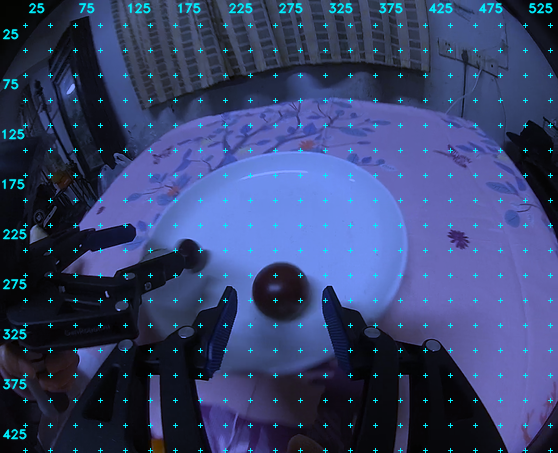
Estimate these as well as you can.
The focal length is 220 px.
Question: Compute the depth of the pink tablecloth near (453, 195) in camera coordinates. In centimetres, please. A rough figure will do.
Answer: Around 20 cm

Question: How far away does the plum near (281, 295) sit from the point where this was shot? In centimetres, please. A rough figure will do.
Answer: Around 14 cm

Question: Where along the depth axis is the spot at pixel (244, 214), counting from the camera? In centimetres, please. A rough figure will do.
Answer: Around 24 cm

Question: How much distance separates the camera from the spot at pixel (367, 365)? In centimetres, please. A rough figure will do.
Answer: Around 6 cm

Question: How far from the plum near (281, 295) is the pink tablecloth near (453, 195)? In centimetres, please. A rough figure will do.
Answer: Around 24 cm

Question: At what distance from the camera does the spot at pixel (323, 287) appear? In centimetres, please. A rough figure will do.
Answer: Around 17 cm

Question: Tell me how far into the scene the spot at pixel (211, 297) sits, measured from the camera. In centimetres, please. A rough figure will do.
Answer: Around 18 cm

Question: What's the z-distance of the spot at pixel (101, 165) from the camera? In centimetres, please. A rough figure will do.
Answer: Around 111 cm

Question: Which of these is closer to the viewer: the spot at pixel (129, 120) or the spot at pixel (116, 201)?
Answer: The spot at pixel (116, 201)

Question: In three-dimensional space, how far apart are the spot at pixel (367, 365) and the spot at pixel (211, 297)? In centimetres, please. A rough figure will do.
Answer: Around 15 cm

